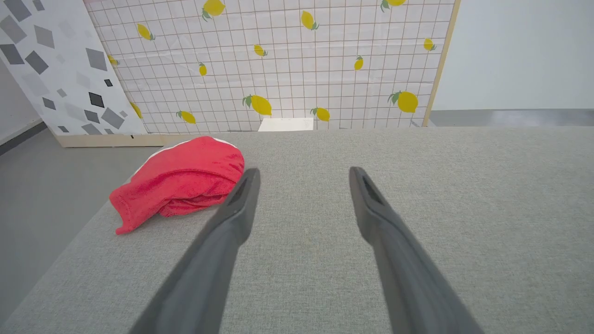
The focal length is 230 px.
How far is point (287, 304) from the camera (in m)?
0.197
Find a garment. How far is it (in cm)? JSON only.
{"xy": [184, 181], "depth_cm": 26.7}
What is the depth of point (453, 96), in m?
1.033
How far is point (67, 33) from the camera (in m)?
0.805
